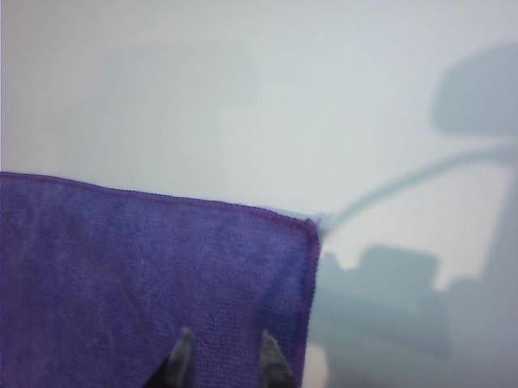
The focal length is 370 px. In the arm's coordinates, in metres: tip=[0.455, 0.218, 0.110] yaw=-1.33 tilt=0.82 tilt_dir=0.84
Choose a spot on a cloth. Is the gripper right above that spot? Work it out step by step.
Cloth: pixel (108, 268)
Spot straight below the gripper: (323, 298)
Error right in the image: about -0.119 m
Error up in the image: about 0.005 m
Image right, in the arm's axes = (cos(yaw), sin(yaw)) = (cos(-1.33), sin(-1.33)) = (0.238, -0.971)
Image up, in the arm's axes = (-sin(yaw), cos(yaw)) = (0.971, 0.238)
Move = error right * image right + error up * image up = -0.119 * (0.238, -0.971) + 0.005 * (0.971, 0.238) = (-0.023, 0.117) m
New position = tip + move = (0.455, 0.218) + (-0.023, 0.117) = (0.432, 0.335) m
Distance to move = sqrt((-0.023)^2 + 0.117^2) = 0.119 m
Lined up (within 0.02 m)? 0.119 >= 0.02, so no
